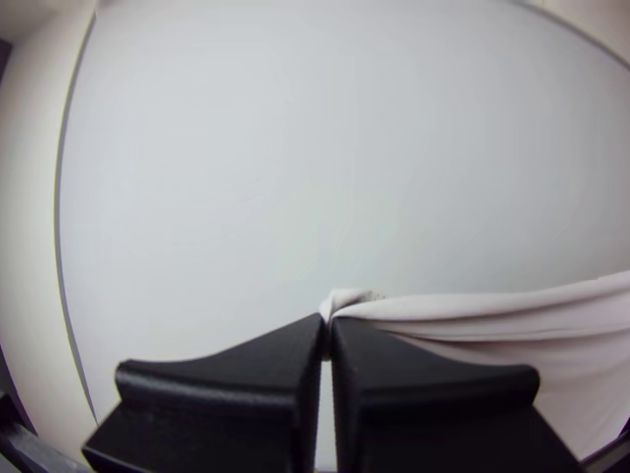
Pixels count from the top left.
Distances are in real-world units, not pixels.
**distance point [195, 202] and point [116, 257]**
7.5 inches

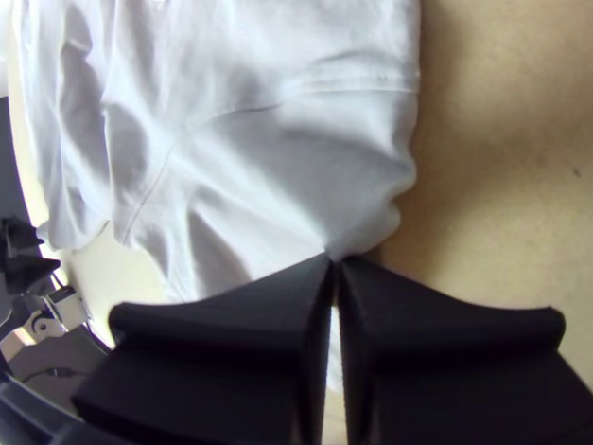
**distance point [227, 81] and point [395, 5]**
3.2 inches

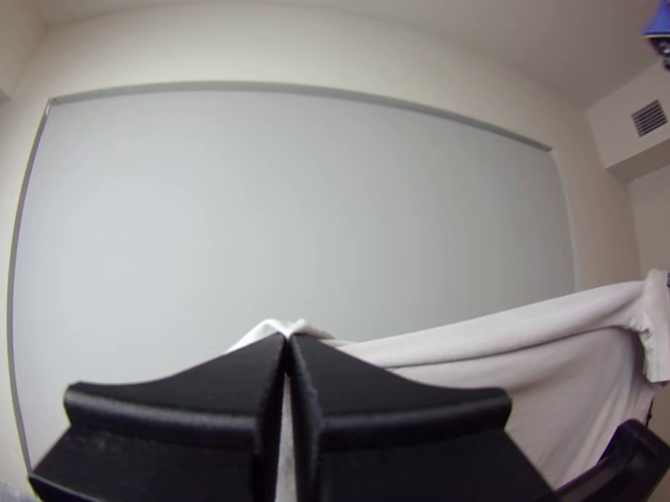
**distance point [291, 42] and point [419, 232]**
27.0 inches

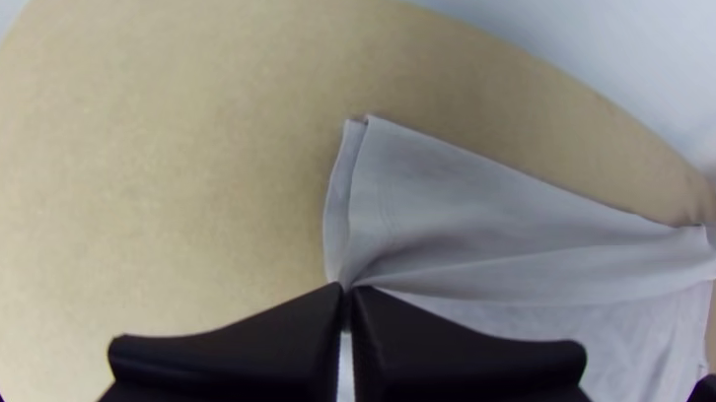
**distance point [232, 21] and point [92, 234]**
6.2 inches

